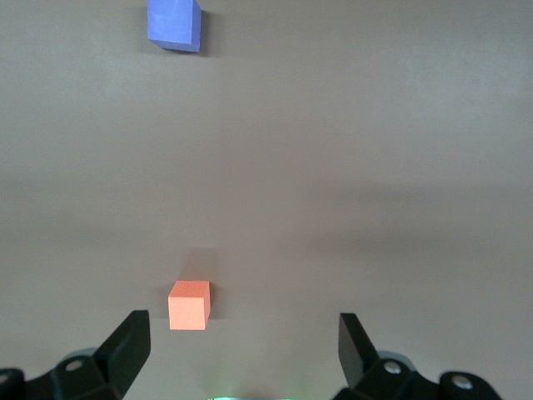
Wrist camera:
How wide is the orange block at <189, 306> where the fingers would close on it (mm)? 74 millimeters
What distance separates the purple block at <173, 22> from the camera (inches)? 16.9 inches
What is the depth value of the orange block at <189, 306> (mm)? 543 millimeters
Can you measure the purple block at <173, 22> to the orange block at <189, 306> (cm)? 43.3 centimeters
